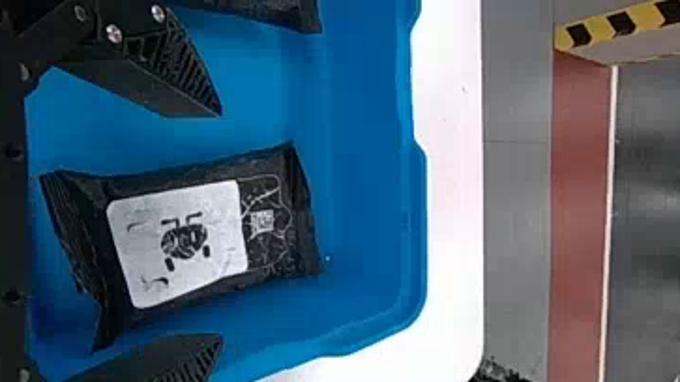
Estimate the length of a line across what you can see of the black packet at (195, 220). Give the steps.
True size ≈ 13.3 cm
Opposite edges: (69, 262), (306, 184)
Size in pixels = √((306 − 69)² + (262 − 184)²) = 250 px
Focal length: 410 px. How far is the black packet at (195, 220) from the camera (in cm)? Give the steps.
Depth = focal length × true size ÷ size in pixels = 410 × 13.3 ÷ 250 = 21.8 cm
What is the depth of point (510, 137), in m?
1.879
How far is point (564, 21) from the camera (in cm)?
202.4
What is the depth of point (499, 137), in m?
1.815
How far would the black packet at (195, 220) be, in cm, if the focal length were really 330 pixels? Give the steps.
Depth = focal length × true size ÷ size in pixels = 330 × 13.3 ÷ 250 = 17.6 cm
